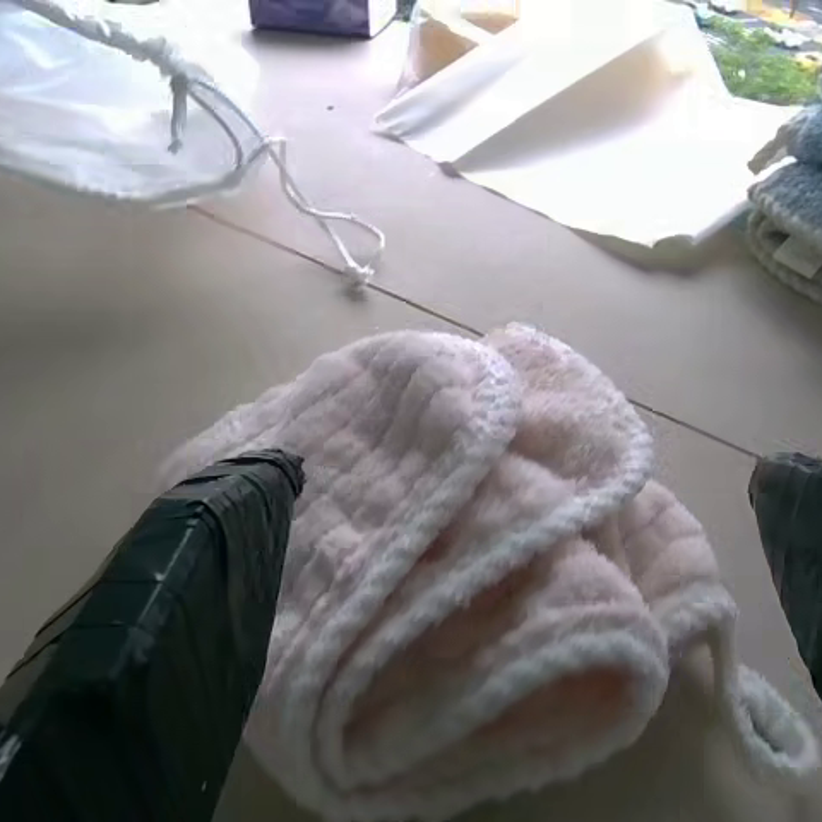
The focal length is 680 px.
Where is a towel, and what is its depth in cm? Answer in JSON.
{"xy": [478, 565], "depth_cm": 14.4}
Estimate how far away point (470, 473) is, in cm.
15.9
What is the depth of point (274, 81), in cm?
53.6
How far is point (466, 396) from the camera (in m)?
0.176
